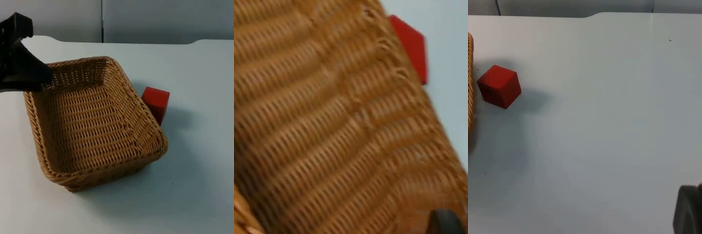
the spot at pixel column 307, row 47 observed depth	0.30 meters
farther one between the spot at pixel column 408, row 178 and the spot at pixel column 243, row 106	the spot at pixel column 408, row 178
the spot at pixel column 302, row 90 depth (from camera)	0.29 meters
